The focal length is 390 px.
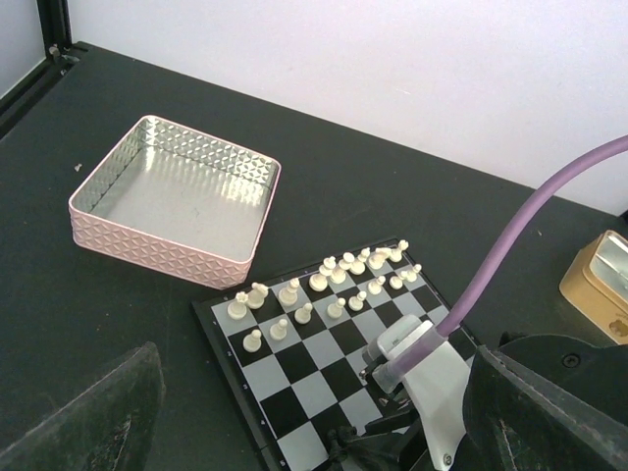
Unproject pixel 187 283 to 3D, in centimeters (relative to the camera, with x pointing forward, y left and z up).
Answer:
(38.0, 12.6, -4.4)

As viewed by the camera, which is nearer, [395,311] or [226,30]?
[395,311]

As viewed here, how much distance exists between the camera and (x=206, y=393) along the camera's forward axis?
320 mm

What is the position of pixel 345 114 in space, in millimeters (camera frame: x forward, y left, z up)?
(704, -56, 227)

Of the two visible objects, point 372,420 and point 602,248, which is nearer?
point 372,420

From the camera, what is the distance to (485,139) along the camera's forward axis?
74.2 cm

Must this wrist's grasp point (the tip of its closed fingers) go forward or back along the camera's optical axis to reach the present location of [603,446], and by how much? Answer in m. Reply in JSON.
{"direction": "back", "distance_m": 0.042}

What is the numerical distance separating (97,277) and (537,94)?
73.3 cm

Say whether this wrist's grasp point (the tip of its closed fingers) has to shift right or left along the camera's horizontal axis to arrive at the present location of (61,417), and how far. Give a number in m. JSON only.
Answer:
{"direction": "left", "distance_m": 0.041}

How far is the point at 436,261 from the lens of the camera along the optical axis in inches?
20.88

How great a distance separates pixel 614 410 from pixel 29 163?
0.516 m

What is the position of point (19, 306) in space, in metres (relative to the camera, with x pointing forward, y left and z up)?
(0.315, 0.246, -0.056)

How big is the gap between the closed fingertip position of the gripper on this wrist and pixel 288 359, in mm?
264

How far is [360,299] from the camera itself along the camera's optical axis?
1.310ft

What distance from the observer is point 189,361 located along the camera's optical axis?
0.332m

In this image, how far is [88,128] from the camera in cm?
47.4

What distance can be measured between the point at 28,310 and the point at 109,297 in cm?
6.0

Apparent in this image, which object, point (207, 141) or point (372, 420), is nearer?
point (372, 420)

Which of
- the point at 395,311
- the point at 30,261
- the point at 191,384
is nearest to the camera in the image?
the point at 191,384

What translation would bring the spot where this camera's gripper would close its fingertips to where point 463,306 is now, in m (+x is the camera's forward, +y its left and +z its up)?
(0.096, -0.074, -0.001)

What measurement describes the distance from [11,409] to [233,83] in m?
0.557

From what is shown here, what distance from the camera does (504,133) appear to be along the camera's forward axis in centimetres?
73.3

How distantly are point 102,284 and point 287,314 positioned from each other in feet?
0.571

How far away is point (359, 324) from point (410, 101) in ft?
1.494

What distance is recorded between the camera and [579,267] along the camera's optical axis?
0.586 meters

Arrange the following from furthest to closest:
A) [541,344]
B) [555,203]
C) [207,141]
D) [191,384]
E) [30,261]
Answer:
[555,203], [207,141], [30,261], [191,384], [541,344]

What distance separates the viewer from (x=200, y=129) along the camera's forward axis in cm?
54.6
